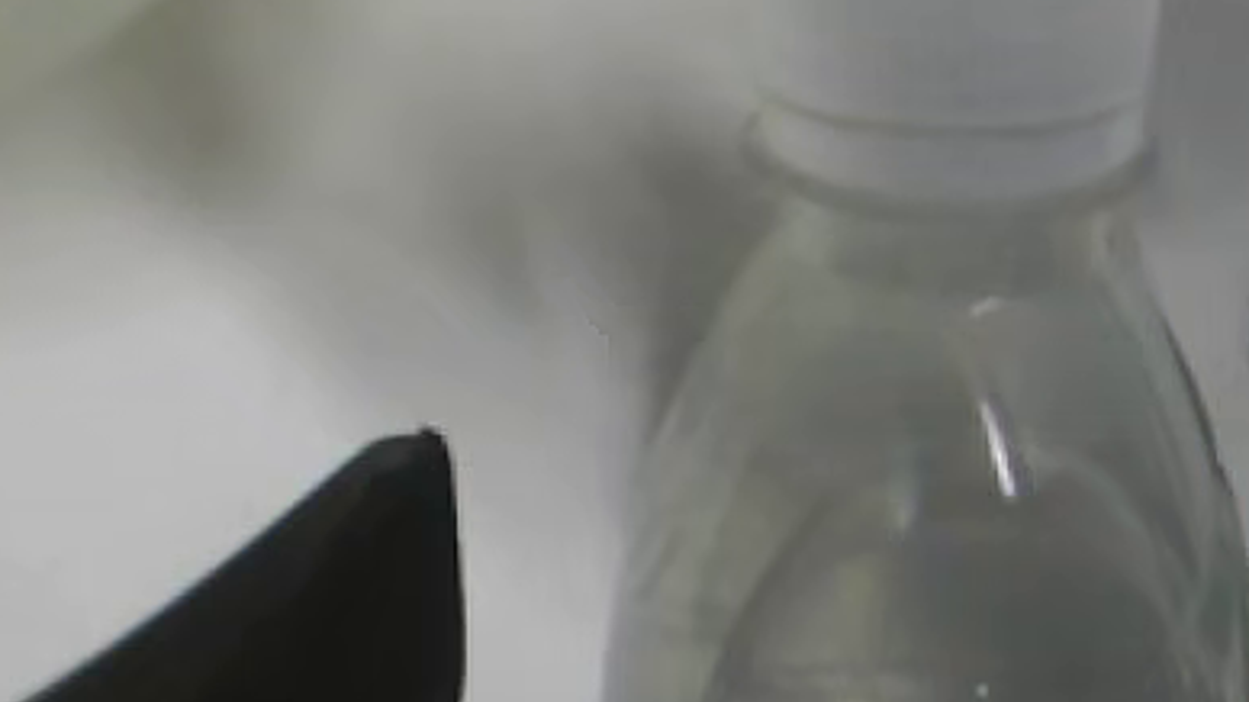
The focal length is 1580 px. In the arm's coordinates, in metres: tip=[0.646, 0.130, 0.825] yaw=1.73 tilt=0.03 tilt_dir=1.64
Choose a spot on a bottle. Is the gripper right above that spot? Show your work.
Bottle: pixel (938, 700)
Where the gripper would land: (847, 311)
Gap right in the image ≈ 0.010 m
Gap up in the image ≈ -0.044 m
Image right, in the arm's axes = (cos(yaw), sin(yaw)) = (cos(1.73), sin(1.73)) = (-0.159, 0.987)
Image up, in the arm's axes = (-sin(yaw), cos(yaw)) = (-0.987, -0.159)
Move = gap right · image right + gap up · image up = 0.010 · (-0.159, 0.987) + (-0.044) · (-0.987, -0.159) = (0.042, 0.017) m
Target = tip + move = (0.646, 0.130) + (0.042, 0.017) = (0.688, 0.147) m
Distance to move = √(0.042² + 0.017²) = 0.045 m
Lined up (within 0.02 m)? 0.045 ≥ 0.02, so no
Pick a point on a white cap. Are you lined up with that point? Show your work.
White cap: pixel (951, 33)
Where the gripper would land: (847, 311)
Gap right in the image ≈ 0.010 m
Gap up in the image ≈ 0.030 m
Image right, in the arm's axes = (cos(yaw), sin(yaw)) = (cos(1.73), sin(1.73)) = (-0.159, 0.987)
Image up, in the arm's axes = (-sin(yaw), cos(yaw)) = (-0.987, -0.159)
Move = gap right · image right + gap up · image up = 0.010 · (-0.159, 0.987) + 0.030 · (-0.987, -0.159) = (-0.031, 0.005) m
Target = tip + move = (0.646, 0.130) + (-0.031, 0.005) = (0.615, 0.135) m
Distance to move = √((-0.031)² + 0.005²) = 0.031 m
Lined up (within 0.02 m)? 0.031 ≥ 0.02, so no
